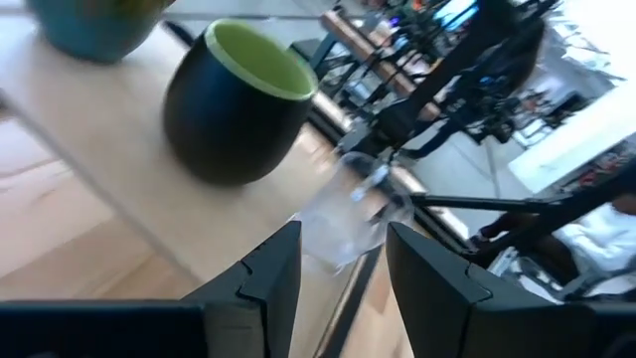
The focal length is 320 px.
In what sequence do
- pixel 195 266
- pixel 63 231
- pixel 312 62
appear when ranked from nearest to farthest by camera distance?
pixel 195 266 < pixel 63 231 < pixel 312 62

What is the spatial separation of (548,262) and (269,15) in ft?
12.052

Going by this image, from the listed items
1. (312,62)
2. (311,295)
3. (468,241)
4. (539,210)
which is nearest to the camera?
(311,295)

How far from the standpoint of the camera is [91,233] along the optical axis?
1.093 ft

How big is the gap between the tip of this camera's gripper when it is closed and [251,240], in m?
0.164

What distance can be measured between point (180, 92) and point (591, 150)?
536.4 centimetres

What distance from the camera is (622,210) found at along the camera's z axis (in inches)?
77.52

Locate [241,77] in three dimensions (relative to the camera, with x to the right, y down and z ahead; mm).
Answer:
(-49, -65, 200)

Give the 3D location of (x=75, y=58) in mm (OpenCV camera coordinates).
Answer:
(-207, -104, 269)

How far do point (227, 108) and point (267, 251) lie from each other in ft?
0.503

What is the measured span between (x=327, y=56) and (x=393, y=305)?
1791 millimetres

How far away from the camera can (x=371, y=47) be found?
1728 mm

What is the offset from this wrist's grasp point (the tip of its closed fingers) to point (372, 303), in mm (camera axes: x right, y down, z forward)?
(72, 172, 394)

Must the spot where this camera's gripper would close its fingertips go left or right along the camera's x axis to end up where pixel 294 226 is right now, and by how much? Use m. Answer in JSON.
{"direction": "left", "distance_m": 0.018}

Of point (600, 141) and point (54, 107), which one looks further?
point (600, 141)

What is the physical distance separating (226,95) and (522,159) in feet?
18.206

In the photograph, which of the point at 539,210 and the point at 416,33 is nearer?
the point at 539,210

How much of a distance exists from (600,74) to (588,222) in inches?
132.05

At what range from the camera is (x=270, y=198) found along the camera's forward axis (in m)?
0.301

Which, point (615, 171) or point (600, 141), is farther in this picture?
point (600, 141)

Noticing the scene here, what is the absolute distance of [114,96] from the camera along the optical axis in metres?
0.269

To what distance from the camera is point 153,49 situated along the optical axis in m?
0.340

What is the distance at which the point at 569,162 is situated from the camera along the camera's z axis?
430.7cm

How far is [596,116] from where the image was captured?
4.182m

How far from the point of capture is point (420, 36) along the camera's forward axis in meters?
1.689

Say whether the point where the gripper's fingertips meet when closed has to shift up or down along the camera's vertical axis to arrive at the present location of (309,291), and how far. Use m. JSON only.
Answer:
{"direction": "down", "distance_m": 0.069}

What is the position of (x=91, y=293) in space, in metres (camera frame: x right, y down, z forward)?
(-0.215, 0.105, 0.300)
